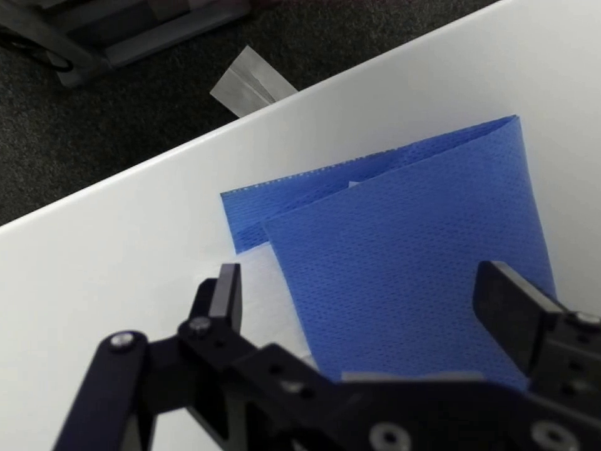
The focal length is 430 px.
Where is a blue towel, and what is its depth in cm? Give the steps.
Pixel: (382, 243)
Edge pixels: (297, 310), (545, 244)
Size in pixels = √((545 - 297)² + (310 - 244)²) = 257 px
True size ≈ 15.1 cm
Depth = focal length · true size / size in pixels = 430 · 15.1 / 257 = 25.3 cm
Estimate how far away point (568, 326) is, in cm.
11.0
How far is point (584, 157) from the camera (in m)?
0.28
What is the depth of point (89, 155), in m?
1.12
